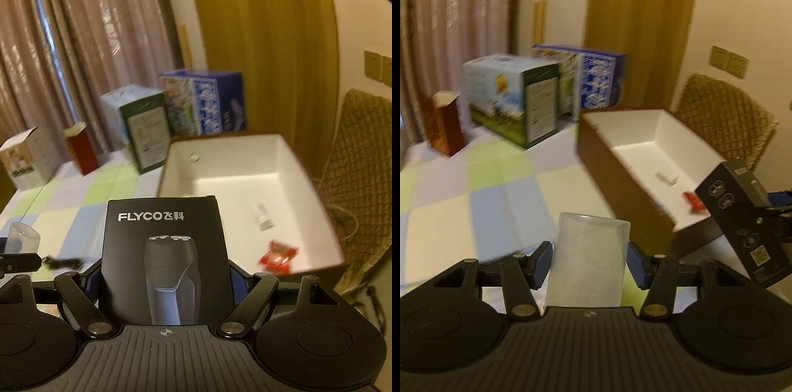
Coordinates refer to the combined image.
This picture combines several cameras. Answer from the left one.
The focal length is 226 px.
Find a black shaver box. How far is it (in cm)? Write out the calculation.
Pixel: (165, 259)
Opposite edges: (102, 258), (228, 262)
Size in the image = √((228 − 102)² + (262 − 258)²) = 126 px
Physical size ≈ 6.7 cm
Depth = focal length × physical size / size in the image = 226 × 6.7 / 126 = 12.0 cm
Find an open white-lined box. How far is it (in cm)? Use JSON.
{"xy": [242, 181], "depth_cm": 49.8}
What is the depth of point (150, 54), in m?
1.198
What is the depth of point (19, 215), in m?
0.599
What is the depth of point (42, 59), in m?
1.102
